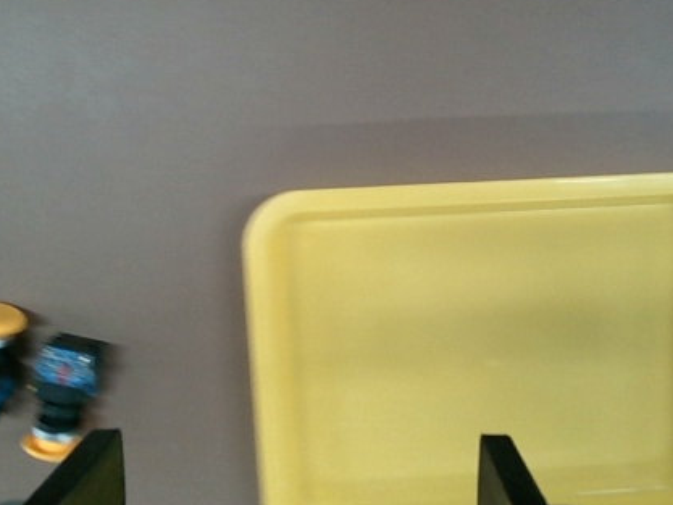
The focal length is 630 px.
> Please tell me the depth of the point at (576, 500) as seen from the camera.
approximately 46.8 centimeters
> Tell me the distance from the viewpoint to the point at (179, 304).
approximately 43.7 centimeters
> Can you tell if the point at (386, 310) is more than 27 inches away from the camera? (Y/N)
N
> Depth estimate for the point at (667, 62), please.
approximately 41.2 centimeters
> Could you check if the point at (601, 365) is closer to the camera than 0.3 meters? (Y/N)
N
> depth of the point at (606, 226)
approximately 43.2 centimeters
